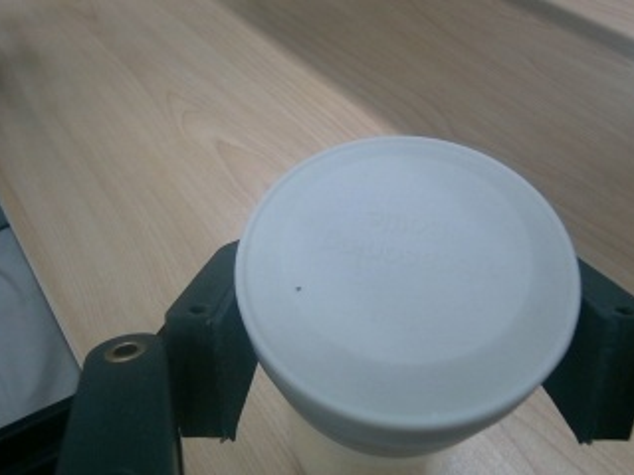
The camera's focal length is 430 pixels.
> Give me the depth of the surface at column 341, row 264. Measure in metres. A rough figure will do. Answer in JSON.
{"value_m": 0.08}
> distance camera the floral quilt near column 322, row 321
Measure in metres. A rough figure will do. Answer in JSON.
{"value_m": null}
> How far away does the white-lidded cream plastic jar near column 407, row 287 sit from the point where this was shot (metres)? A rough figure will do. Answer in JSON.
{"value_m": 0.08}
> From where this photo was taken, how far away is the surface at column 577, row 238 (metres)? A rough figure will do. Answer in JSON.
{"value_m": 0.34}
